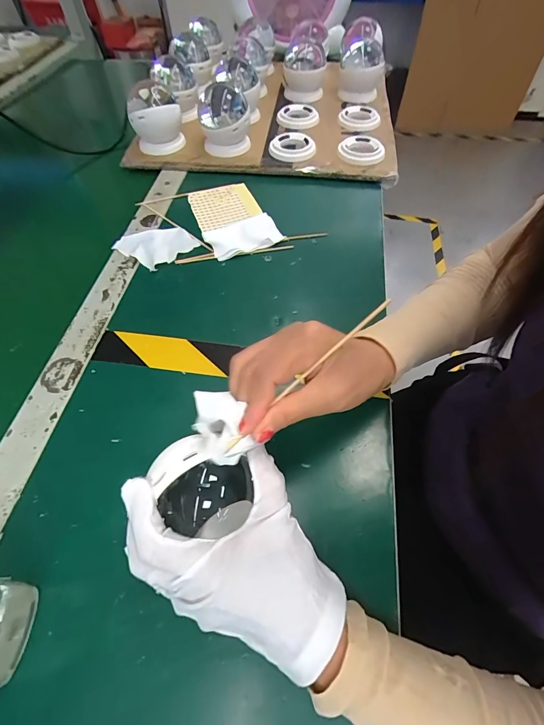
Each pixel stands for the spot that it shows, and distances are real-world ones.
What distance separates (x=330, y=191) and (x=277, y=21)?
61.3 centimetres

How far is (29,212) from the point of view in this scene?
1181mm

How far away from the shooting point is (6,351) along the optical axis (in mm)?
1339

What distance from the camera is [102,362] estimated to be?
13.62 inches

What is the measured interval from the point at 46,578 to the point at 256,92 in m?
0.72

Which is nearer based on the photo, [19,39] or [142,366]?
[142,366]

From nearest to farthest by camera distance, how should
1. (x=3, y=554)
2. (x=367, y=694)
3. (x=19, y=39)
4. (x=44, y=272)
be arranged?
(x=367, y=694)
(x=3, y=554)
(x=19, y=39)
(x=44, y=272)

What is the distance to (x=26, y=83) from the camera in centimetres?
84.6

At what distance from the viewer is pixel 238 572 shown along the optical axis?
7.60 inches

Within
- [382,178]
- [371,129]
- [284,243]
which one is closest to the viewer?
[284,243]

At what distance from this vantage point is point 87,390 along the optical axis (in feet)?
1.08

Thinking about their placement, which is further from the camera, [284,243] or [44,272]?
[44,272]

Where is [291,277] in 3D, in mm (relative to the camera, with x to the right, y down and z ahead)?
(24, -108, 438)

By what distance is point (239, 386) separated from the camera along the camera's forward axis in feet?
0.76

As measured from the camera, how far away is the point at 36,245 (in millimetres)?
1231

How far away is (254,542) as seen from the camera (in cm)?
20.2

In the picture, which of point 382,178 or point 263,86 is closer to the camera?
point 382,178

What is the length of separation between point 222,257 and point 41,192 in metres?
1.05

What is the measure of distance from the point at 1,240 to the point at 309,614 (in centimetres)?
140.8

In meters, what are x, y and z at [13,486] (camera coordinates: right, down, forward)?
(-0.210, 0.101, 0.281)

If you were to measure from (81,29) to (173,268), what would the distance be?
1.17m

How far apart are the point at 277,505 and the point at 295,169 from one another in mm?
506

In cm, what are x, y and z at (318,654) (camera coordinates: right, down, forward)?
(2.5, 15.6, 18.5)
